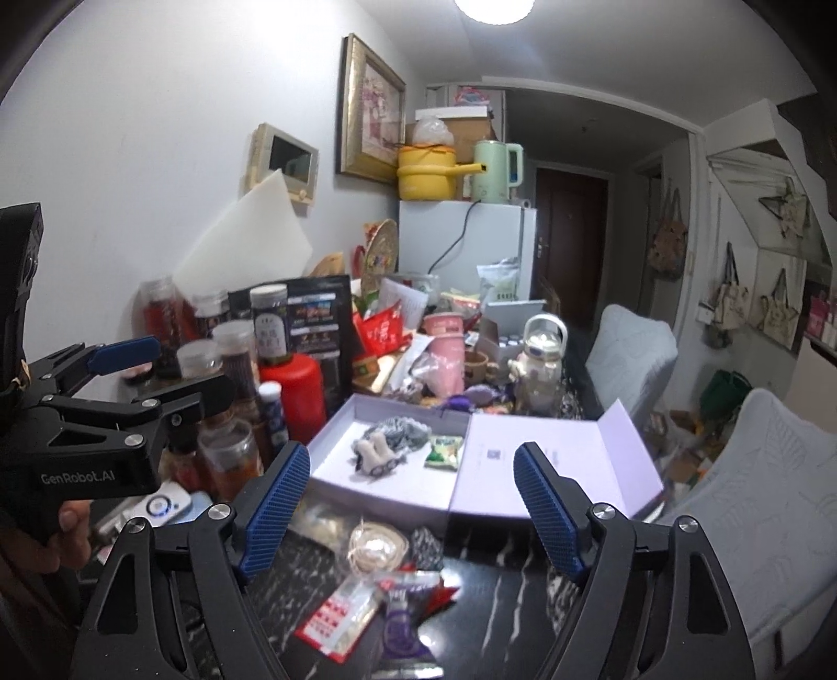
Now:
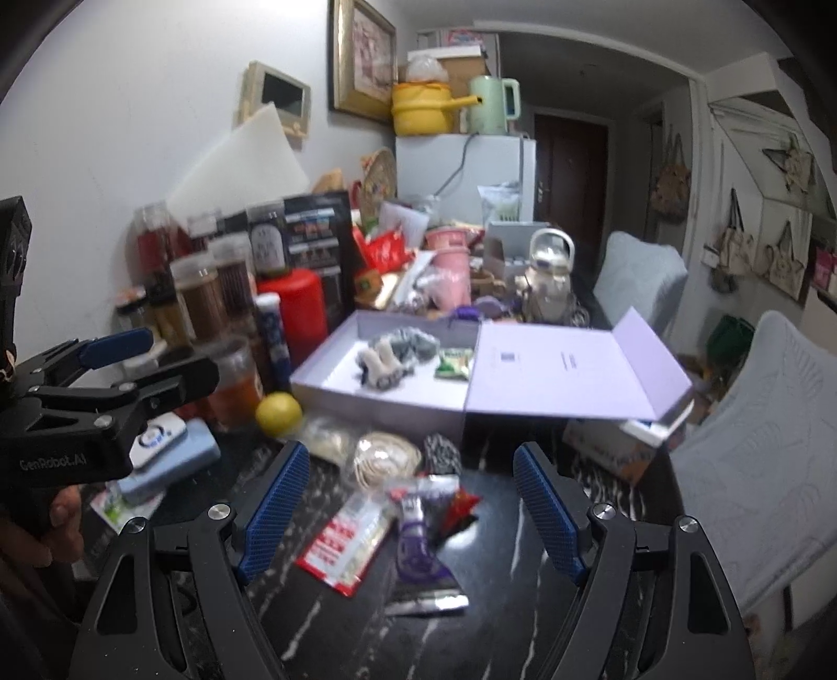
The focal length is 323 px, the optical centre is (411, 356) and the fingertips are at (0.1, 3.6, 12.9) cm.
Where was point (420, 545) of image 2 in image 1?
[404, 629]
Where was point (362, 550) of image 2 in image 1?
[353, 626]
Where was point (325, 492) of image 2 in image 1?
[321, 573]
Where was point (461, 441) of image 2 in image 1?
[444, 537]
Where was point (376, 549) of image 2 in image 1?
[366, 626]
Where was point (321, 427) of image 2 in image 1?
[318, 516]
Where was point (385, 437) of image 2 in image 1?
[377, 527]
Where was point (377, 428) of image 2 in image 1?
[370, 518]
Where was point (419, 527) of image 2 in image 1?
[403, 615]
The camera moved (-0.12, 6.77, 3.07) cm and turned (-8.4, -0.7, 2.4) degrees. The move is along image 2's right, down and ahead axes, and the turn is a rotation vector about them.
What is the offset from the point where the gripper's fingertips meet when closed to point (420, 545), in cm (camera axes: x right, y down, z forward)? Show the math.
Match in image 1: (404, 629)
Lens distortion: too large to triangulate
Estimated depth ≈ 21.6 cm
Right of the camera ≈ 0.7 cm
Down from the camera ≈ 14.5 cm
Offset = (right, down, depth) − fingertips = (0.7, 14.5, 21.6) − (0.1, 3.6, 12.9) = (0.6, 10.9, 8.7) cm
Between the fingers? no
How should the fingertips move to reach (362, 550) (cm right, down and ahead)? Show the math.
Match in image 1: (353, 626)
Lens distortion: too large to triangulate
Estimated depth ≈ 24.6 cm
Right of the camera ≈ -4.4 cm
Down from the camera ≈ 17.1 cm
Offset = (right, down, depth) − fingertips = (-4.4, 17.1, 24.6) − (0.1, 3.6, 12.9) = (-4.5, 13.5, 11.7) cm
Between the fingers? no
